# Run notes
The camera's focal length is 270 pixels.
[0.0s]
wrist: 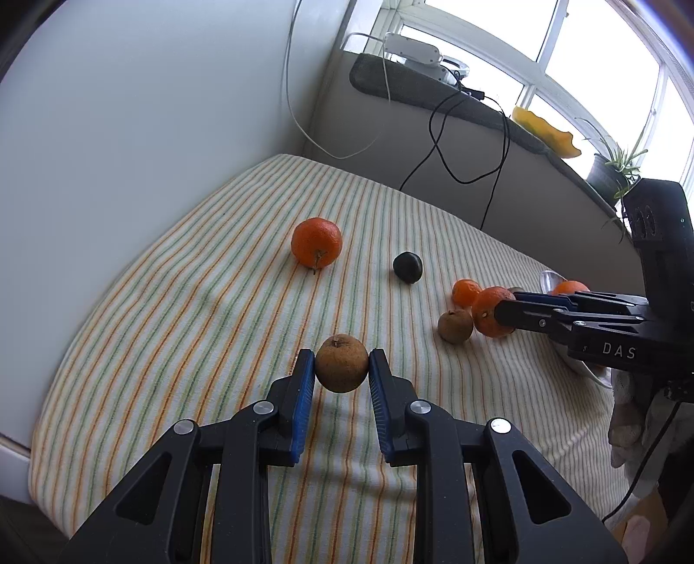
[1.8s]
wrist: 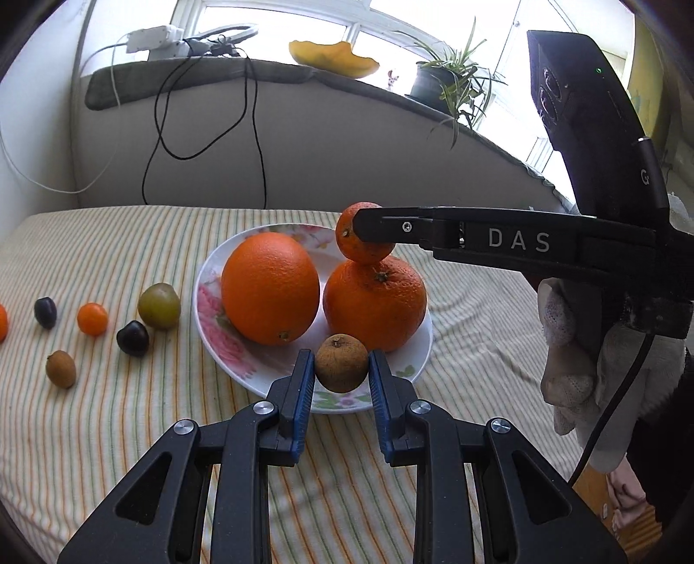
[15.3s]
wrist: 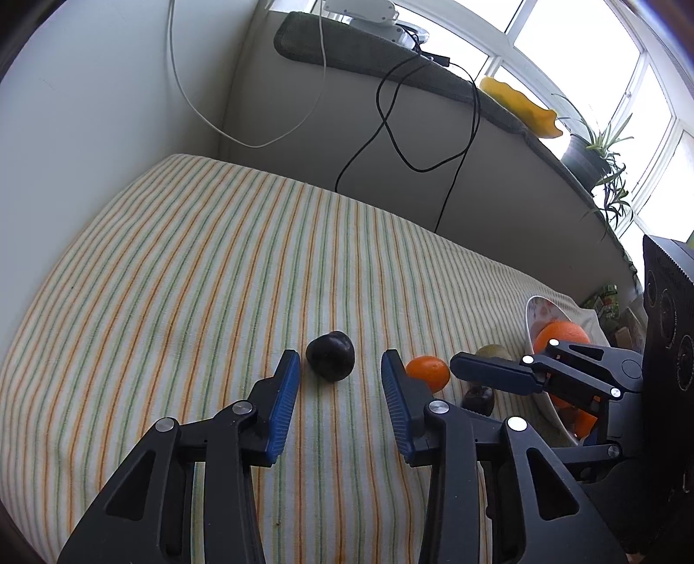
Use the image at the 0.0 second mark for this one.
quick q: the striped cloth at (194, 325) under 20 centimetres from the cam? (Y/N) Y
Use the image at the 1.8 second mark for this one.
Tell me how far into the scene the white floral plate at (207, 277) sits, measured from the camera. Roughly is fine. 17 centimetres
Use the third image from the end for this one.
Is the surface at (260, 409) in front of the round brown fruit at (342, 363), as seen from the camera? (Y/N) Y
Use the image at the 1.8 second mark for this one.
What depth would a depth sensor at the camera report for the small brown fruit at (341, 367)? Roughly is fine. 11 centimetres
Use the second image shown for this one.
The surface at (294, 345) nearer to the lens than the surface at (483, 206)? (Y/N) Y
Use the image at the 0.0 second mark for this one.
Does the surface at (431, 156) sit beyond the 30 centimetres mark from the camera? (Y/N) Y
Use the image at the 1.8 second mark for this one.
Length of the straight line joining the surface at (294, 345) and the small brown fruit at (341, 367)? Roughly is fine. 8 centimetres
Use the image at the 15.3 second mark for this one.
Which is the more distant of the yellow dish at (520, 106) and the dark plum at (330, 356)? the yellow dish
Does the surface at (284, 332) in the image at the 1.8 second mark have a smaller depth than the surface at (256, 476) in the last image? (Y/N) N
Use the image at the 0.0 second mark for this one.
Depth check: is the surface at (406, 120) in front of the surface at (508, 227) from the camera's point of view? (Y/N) Y
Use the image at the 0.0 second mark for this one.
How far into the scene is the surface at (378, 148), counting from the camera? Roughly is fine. 47 centimetres
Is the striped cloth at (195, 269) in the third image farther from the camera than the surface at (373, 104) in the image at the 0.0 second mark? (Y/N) N
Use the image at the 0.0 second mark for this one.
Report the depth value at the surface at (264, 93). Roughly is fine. 24 centimetres
